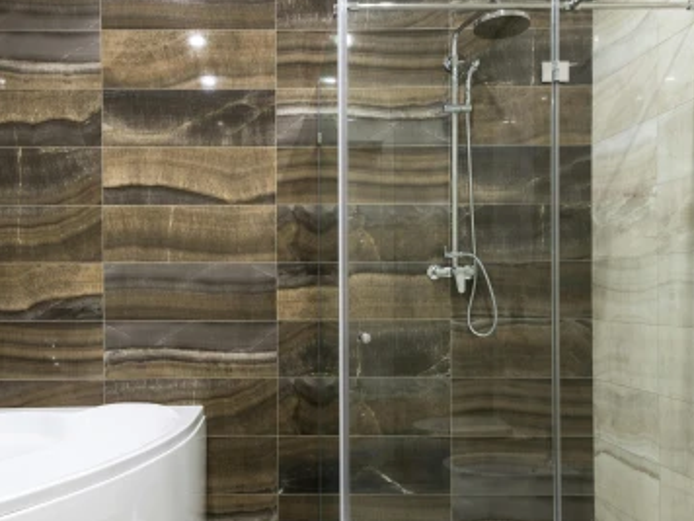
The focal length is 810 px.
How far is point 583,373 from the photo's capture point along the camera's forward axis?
2507 millimetres

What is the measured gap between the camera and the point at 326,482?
3.12 meters

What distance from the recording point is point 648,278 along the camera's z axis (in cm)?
254

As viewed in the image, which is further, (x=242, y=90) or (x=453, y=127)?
(x=242, y=90)

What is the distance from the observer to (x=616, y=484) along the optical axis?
2.53m

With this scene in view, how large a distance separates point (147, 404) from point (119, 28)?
61.0 inches

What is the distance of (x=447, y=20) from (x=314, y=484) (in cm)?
193

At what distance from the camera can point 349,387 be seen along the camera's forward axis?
2.50 m

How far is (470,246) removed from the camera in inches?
97.2

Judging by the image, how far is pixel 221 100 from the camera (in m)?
3.35

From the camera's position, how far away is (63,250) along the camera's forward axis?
327 centimetres

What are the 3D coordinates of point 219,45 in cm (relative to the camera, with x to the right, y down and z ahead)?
(-53, -88, 335)

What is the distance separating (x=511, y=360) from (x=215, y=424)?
1.39 metres

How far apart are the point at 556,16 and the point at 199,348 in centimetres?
183

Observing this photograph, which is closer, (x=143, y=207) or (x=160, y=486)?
(x=160, y=486)

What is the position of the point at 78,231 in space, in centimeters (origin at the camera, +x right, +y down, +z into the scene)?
(-111, -12, 328)

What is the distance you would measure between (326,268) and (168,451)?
82 cm

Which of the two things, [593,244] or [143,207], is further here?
[143,207]

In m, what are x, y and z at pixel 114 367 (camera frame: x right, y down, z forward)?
(-0.97, 0.45, 3.28)

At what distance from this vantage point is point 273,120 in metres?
3.36

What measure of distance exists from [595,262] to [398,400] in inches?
28.4
